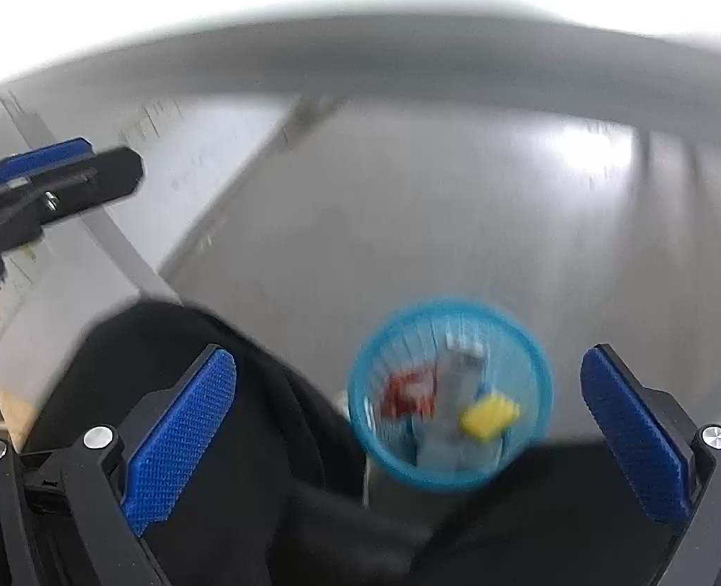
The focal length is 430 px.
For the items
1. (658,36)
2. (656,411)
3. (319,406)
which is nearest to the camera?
(656,411)

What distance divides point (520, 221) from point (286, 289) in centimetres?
58.4

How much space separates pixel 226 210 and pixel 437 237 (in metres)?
0.62

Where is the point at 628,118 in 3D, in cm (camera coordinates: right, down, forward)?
(11.0, -6.9, 14.2)

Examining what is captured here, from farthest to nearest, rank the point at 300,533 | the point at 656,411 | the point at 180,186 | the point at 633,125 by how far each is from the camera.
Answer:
the point at 180,186, the point at 300,533, the point at 633,125, the point at 656,411

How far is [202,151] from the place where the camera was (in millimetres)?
1064

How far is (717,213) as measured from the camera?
2.739ft

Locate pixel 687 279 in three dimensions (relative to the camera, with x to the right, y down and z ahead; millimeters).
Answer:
(734, -4, 771)

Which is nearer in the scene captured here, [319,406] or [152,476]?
[152,476]

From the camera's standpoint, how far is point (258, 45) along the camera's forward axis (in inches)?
7.19

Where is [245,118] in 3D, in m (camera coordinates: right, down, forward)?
(-0.350, -0.499, 1.164)

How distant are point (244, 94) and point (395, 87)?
0.10 m

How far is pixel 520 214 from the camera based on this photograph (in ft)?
3.27

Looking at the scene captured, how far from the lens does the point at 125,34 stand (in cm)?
21.5

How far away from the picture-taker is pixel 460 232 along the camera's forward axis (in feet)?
3.31

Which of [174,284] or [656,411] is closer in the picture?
[656,411]

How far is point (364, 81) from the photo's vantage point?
0.18m

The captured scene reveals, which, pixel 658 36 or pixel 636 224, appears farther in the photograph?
pixel 636 224

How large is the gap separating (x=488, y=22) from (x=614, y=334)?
804mm

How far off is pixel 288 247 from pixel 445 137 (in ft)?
1.91

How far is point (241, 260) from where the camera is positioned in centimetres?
110.3

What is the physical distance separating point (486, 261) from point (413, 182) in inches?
13.30

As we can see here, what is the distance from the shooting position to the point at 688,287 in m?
0.76
